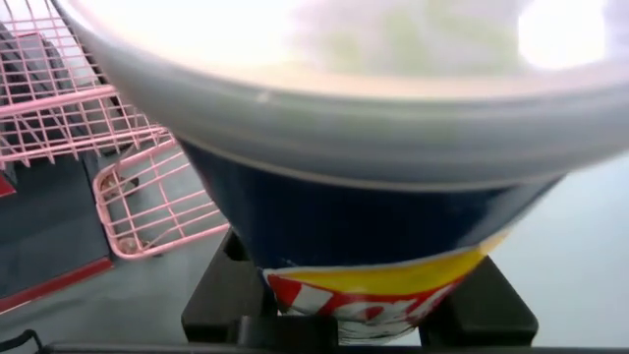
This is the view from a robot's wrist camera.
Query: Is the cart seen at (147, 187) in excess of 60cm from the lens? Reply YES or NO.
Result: YES
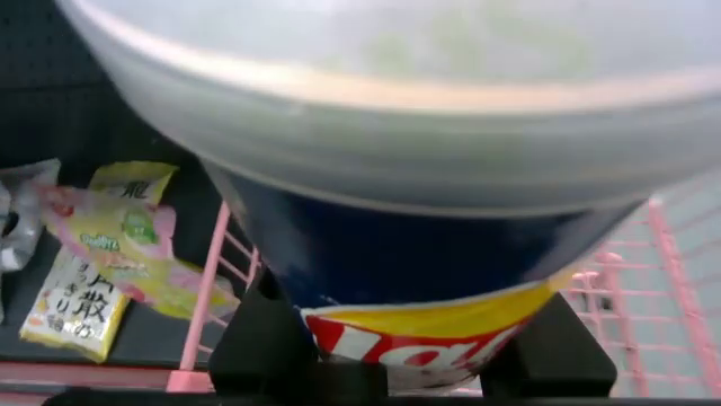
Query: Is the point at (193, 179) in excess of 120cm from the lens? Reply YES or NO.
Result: NO
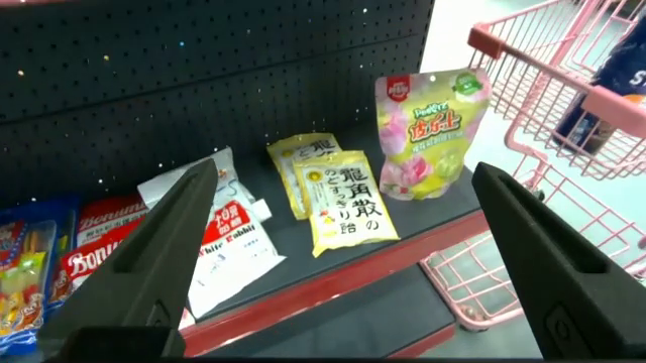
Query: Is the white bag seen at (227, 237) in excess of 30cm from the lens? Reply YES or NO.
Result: YES
